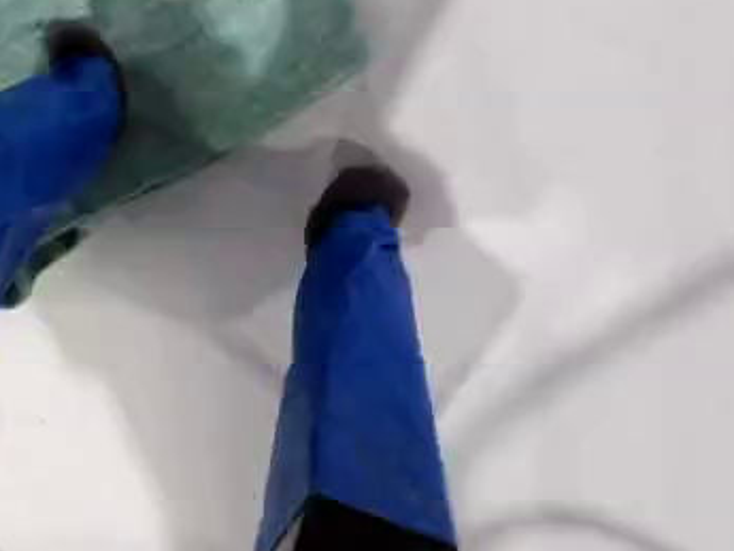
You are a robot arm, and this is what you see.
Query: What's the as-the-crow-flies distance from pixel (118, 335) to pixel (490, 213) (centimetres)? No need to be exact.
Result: 8cm
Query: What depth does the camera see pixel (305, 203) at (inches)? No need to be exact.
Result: 7in
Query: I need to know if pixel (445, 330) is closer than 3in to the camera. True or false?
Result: False
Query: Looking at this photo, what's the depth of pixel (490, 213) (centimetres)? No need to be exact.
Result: 17cm
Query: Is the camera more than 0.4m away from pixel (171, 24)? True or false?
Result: False
